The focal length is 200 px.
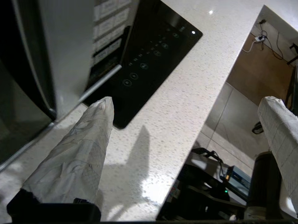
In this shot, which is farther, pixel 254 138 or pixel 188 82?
pixel 254 138

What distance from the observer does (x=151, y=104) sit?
1.092 feet

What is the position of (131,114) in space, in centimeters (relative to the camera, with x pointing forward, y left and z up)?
(30.9, 2.5, -0.3)

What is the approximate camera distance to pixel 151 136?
0.308m

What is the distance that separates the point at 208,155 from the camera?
3.454 feet

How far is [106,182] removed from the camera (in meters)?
0.261

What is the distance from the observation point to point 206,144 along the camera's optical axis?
1319mm

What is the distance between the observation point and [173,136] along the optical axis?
31.9 centimetres

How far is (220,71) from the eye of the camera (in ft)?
1.387

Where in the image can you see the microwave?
(60, 46)

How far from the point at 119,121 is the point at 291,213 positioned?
0.356 m

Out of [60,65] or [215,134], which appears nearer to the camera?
[60,65]

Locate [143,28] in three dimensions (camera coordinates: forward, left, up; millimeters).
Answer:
(406, 10, 165)

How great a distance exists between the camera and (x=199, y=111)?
1.171 feet

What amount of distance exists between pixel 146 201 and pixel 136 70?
20.8cm

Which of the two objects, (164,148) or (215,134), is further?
(215,134)

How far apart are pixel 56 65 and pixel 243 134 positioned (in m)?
1.547

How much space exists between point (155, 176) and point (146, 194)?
27 mm
